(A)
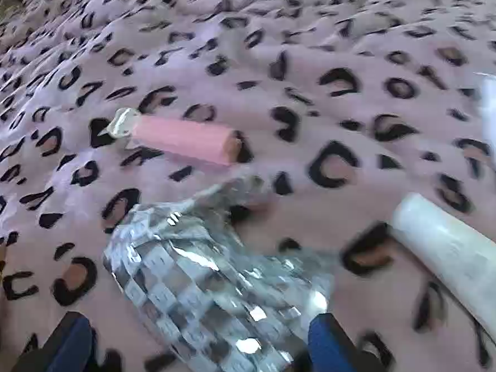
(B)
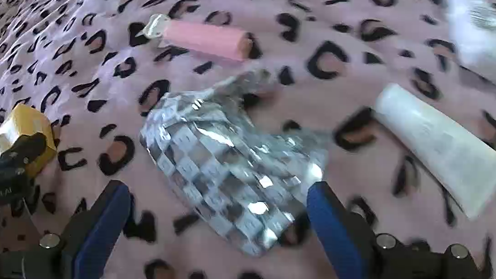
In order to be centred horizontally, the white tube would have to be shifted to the left.
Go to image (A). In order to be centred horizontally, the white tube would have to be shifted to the left.
